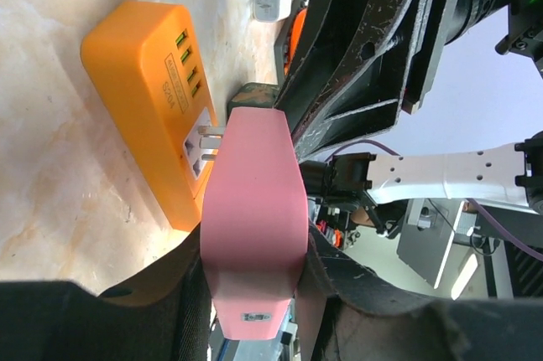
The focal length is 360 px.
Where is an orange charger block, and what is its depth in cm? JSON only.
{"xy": [140, 58], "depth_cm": 15.1}
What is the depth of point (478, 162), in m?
0.460
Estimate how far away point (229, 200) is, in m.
0.104
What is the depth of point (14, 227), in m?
0.142
